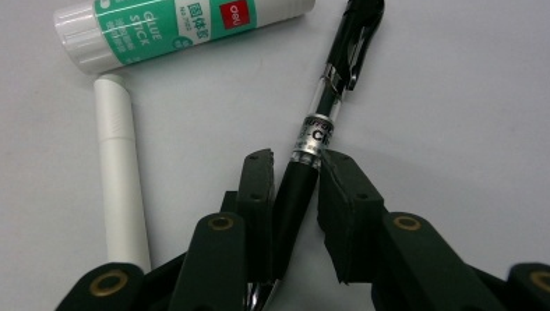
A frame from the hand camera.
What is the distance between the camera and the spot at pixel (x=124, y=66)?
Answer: about 5.1in
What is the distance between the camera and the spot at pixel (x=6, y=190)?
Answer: about 4.4in
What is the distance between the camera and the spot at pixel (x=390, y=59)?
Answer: about 5.2in
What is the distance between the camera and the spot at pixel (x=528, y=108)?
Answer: about 4.9in
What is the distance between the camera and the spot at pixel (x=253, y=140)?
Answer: about 4.7in
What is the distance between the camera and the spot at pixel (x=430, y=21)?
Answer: about 5.4in
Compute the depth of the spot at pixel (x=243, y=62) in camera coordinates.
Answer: about 5.1in
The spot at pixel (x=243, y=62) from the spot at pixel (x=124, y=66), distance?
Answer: about 2.0in
